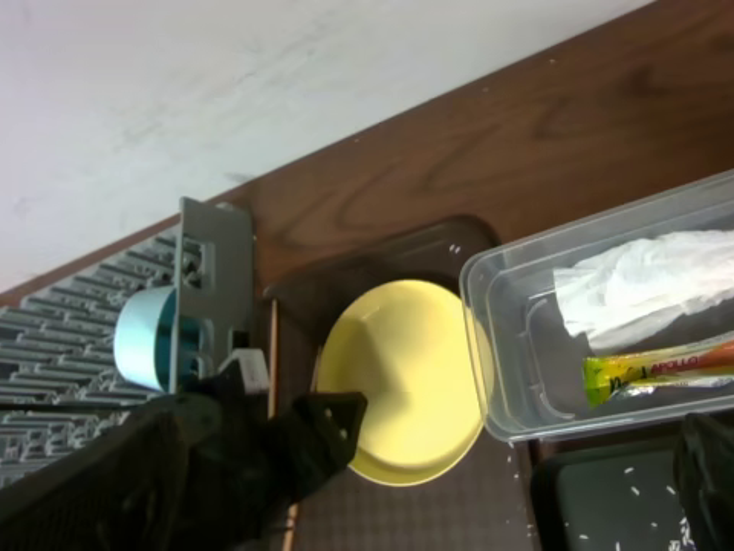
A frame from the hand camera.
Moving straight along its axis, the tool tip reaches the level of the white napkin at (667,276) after 25.9 centimeters.
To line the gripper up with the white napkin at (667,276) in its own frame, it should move 17.7 centimeters right and 8.1 centimeters down.
